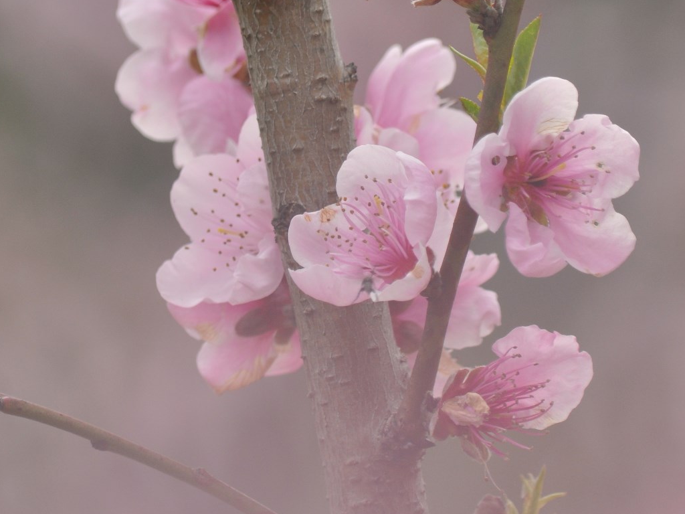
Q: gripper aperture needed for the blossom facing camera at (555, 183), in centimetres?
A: The blossom facing camera at (555, 183): about 3.2 centimetres.
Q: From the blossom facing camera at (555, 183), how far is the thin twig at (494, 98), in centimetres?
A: Looks like 2.3 centimetres.
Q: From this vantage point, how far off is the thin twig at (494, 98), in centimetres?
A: Around 21.1 centimetres.
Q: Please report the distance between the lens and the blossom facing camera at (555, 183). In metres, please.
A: 0.226 metres from the camera.
